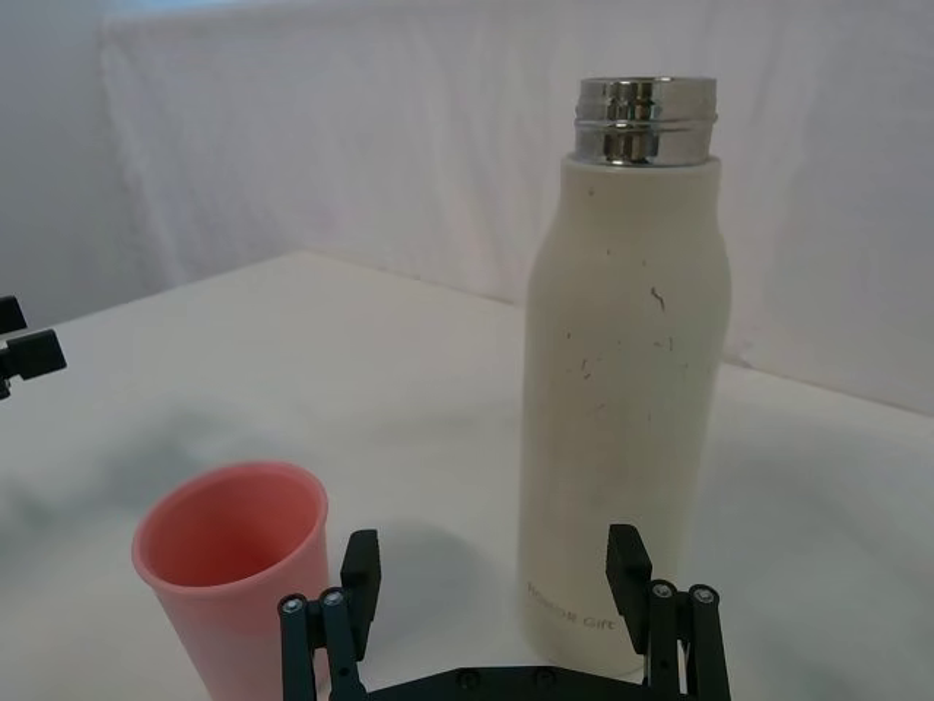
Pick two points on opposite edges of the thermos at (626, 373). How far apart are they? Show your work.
Real span ≈ 6.1 cm
Edges: (525, 362), (713, 383)
Span in the image = √((713 − 525)² + (383 − 362)²) = 189 px
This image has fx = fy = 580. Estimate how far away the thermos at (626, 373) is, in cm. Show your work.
Distance from the camera = focal length × real span ÷ span in the image = 580 × 6.1 ÷ 189 = 18.7 cm
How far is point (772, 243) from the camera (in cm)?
41.9
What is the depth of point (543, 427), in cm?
18.3
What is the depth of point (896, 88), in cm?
34.1
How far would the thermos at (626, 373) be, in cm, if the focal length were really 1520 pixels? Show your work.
Distance from the camera = focal length × real span ÷ span in the image = 1520 × 6.1 ÷ 189 = 49.1 cm
